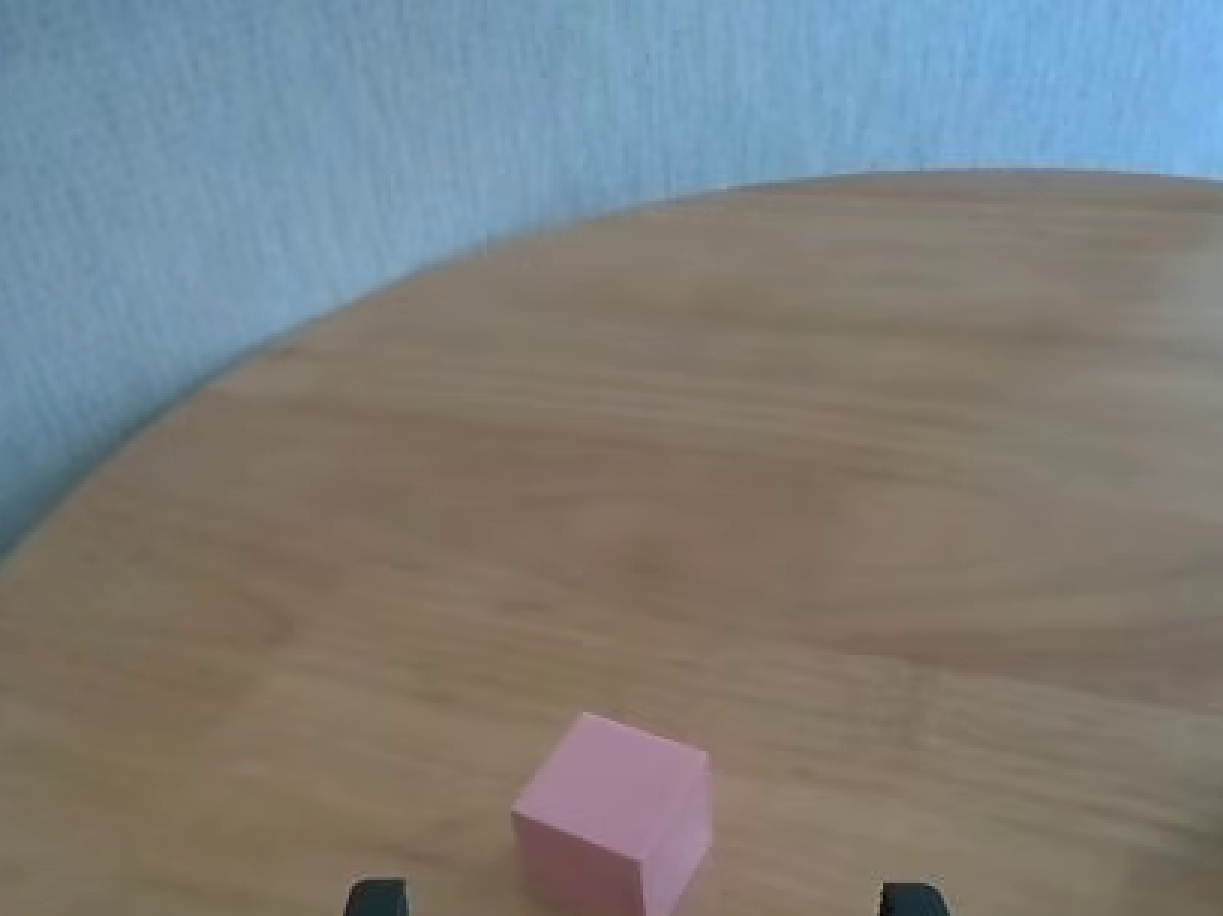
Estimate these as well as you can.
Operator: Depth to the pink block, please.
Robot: About 9.0 inches.
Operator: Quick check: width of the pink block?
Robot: About 1.6 inches.
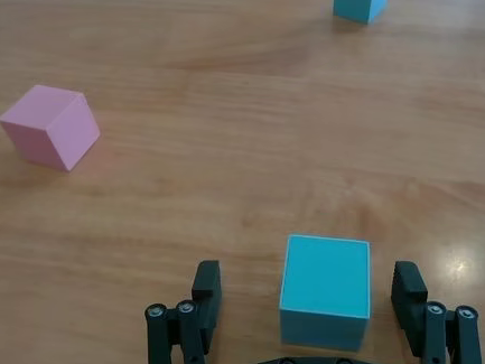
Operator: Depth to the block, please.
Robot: About 5.8 inches.
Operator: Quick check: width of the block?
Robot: About 1.2 inches.
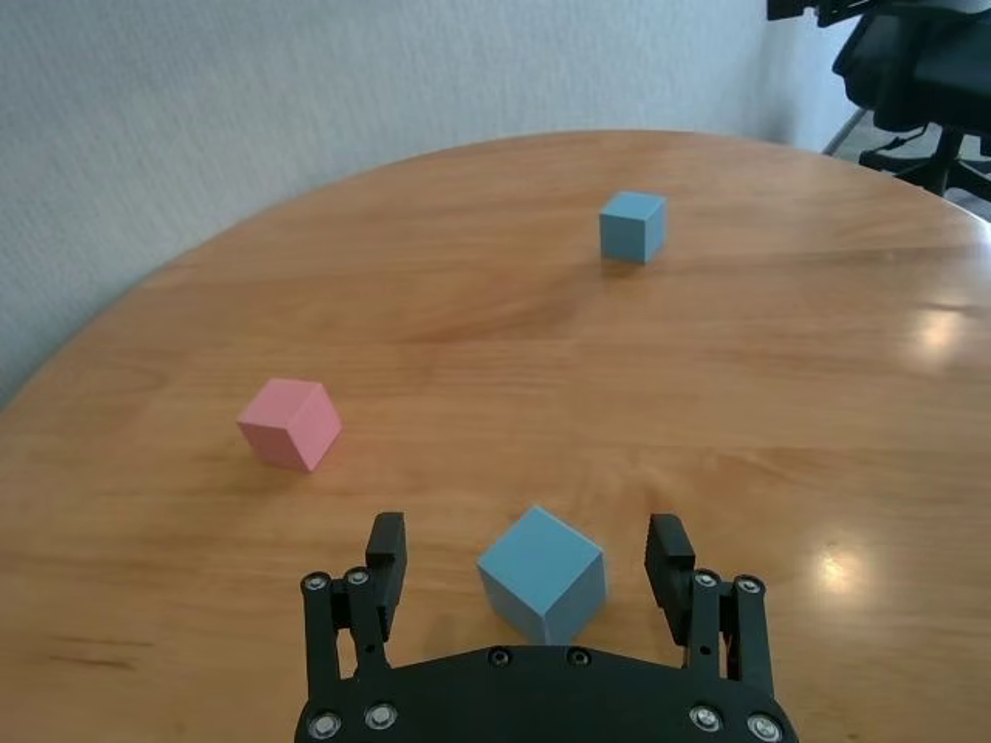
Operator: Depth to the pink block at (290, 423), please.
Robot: About 10.6 inches.
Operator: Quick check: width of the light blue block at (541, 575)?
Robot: About 1.7 inches.
